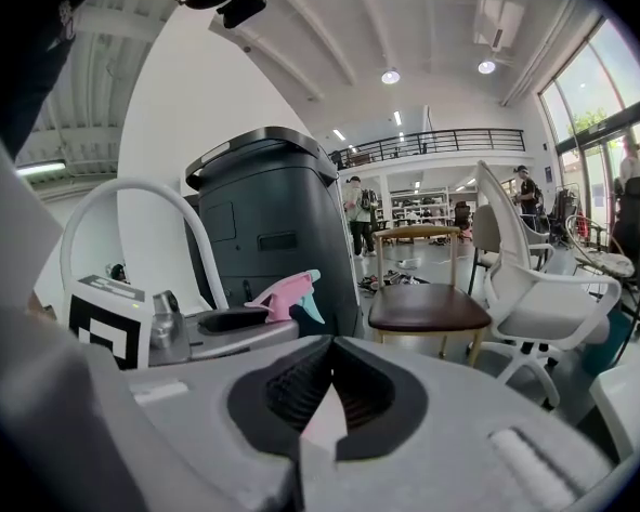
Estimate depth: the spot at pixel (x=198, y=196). 57 centimeters.
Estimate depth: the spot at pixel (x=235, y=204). 48 centimeters.
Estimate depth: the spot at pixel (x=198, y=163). 43 centimeters.
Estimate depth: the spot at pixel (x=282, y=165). 44 centimeters.
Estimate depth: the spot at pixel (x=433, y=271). 199 centimeters.
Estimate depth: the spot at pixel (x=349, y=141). 508 centimeters.
